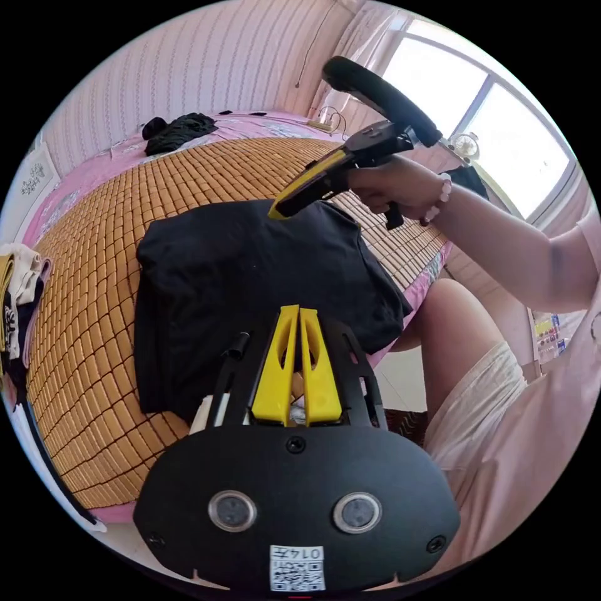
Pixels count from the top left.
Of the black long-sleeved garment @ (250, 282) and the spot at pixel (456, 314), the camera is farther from the spot at pixel (456, 314).
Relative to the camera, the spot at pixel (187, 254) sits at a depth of 0.203 m.
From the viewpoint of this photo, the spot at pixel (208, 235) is 0.222 m away.
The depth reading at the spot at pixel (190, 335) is 0.174 m.
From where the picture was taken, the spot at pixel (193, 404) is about 0.145 m away.
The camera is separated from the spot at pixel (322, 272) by 0.255 m.
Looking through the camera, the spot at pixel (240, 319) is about 0.201 m away.
